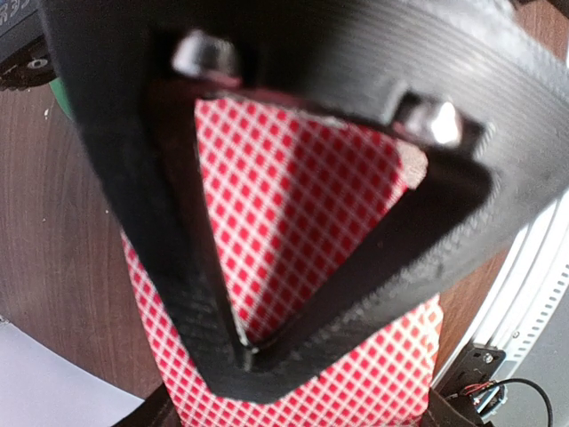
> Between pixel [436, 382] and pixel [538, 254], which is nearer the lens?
Pixel [538, 254].
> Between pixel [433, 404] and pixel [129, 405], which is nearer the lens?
Pixel [433, 404].
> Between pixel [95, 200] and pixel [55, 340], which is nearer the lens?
Pixel [95, 200].
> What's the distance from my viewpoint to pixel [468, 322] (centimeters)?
28.3 centimetres.
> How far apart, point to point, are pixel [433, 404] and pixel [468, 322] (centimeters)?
28.0 centimetres.
